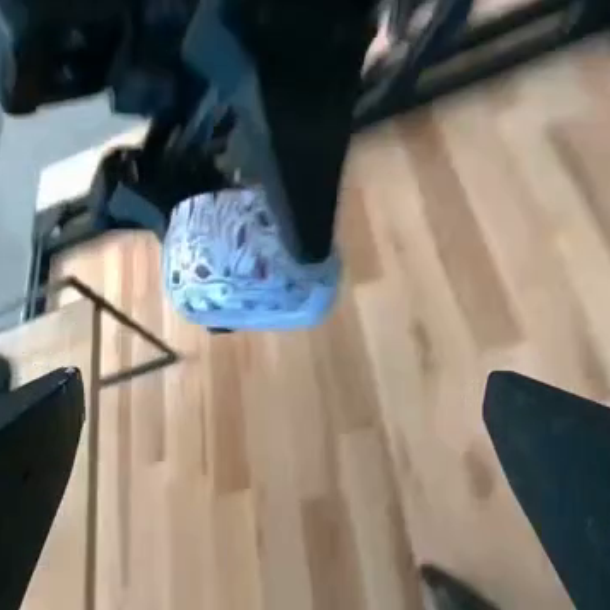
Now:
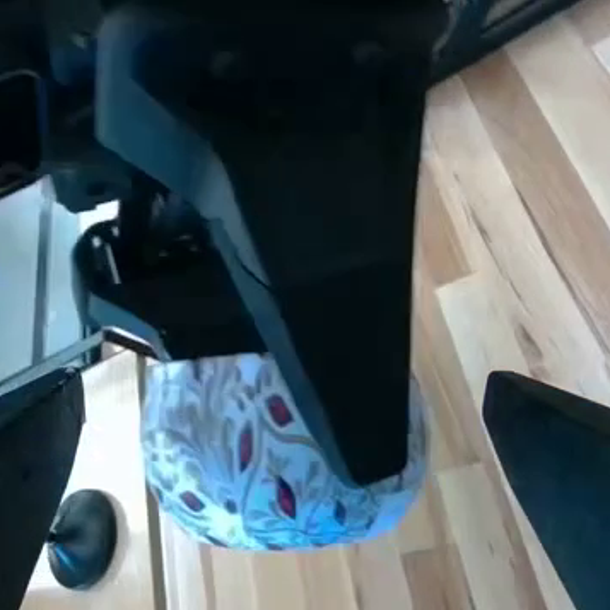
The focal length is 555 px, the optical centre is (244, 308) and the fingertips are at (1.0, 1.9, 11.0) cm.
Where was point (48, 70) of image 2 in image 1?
[141, 16]
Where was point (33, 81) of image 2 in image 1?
[124, 23]
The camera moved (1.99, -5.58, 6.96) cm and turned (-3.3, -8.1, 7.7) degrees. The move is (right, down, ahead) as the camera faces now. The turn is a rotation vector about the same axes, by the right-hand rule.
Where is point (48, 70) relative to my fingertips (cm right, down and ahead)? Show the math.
In image 1: (141, 16)
Lens distortion: small
With the camera's turn undone = (141, 16) rotated by (3.3, 8.1, -7.7) degrees = (178, -8)
Parallax in x = 178 - 48 = 130 px
Pixels from centre = 178 - 244 = -66 px
Depth = (focal length * move right - pixels from centre * move ahead) / parallax = (555 * 1.99 - (-66) * 6.96) / 130 = (1104.45 - (-459.36)) / 130 = 1563.81 / 130 = 12.0 cm
Right of the camera = (x - centre x) * depth / focal length = (48 - 244) * 12.0 / 555 = -4.2 cm
Down from the camera = (y - centre y) * depth / focal length = (70 - 308) * 12.0 / 555 = -5.1 cm
Offset = (right, down, depth) - fingertips = (-4.2, -5.1, 12.0) - (1.0, 1.9, 11.0) = (-5.2, -7.0, 1.0) cm
If I closed now, would that point be between the fingertips? no
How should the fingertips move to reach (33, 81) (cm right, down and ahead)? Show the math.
In image 1: (124, 23)
Lens distortion: small
With the camera's turn undone = (124, 23) rotated by (3.3, 8.1, -7.7) degrees = (162, 3)
Parallax in x = 162 - 33 = 129 px
Pixels from centre = 162 - 244 = -82 px
Depth = (focal length * move right - pixels from centre * move ahead) / parallax = (555 * 1.99 - (-82) * 6.96) / 129 = (1104.45 - (-570.72)) / 129 = 1675.17 / 129 = 13.0 cm
Right of the camera = (x - centre x) * depth / focal length = (33 - 244) * 13.0 / 555 = -4.9 cm
Down from the camera = (y - centre y) * depth / focal length = (81 - 308) * 13.0 / 555 = -5.3 cm
Offset = (right, down, depth) - fingertips = (-4.9, -5.3, 13.0) - (1.0, 1.9, 11.0) = (-5.9, -7.2, 2.0) cm
If I closed now, would that point be between the fingertips? no
